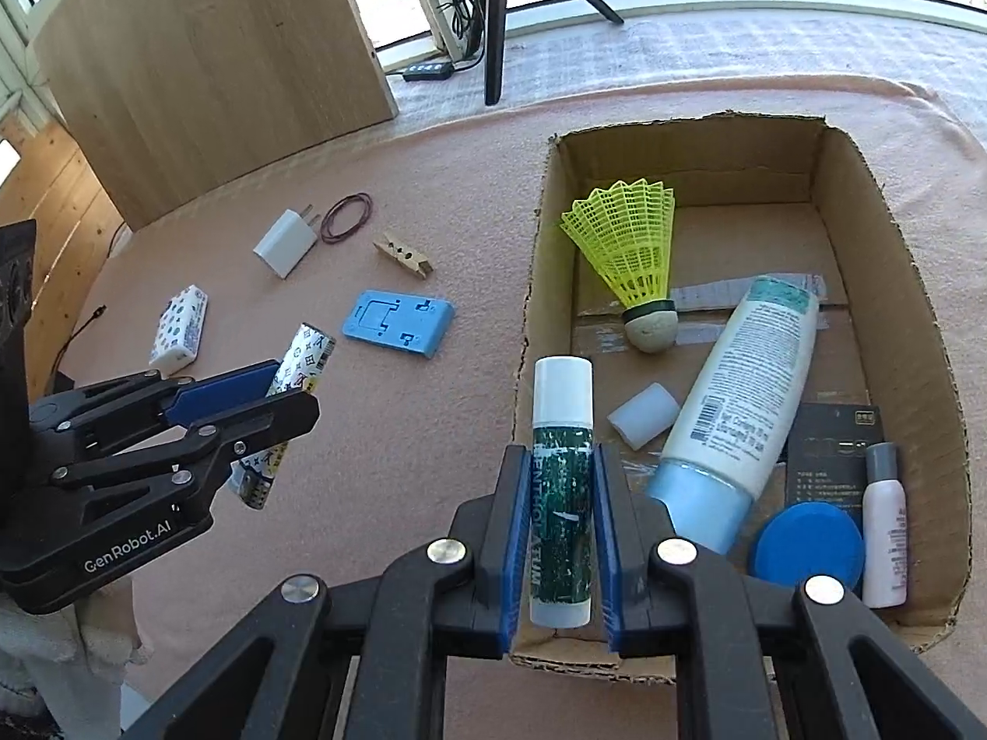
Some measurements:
Which would survive longer if the image were gradually cropped from the left: the round blue lid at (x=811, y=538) or the white cap at (x=564, y=380)?
Answer:
the round blue lid
Should the camera swing left or right to bring the rough brown cardboard box at (x=772, y=194) toward the centre of the view?
Answer:
right
If the rule is 'grab the white cap at (x=564, y=380) unless it is farther from the camera than the yellow shuttlecock', should the white cap at (x=564, y=380) be grabbed?
Answer:
yes
Scanning the image column by column from right to left, which do you reach first, the yellow shuttlecock or the round blue lid?
Answer:
the round blue lid
If you ran a tape measure from the lens to each object, which of the yellow shuttlecock or the white cap at (x=564, y=380) would give the larger reading?
Answer:
the yellow shuttlecock
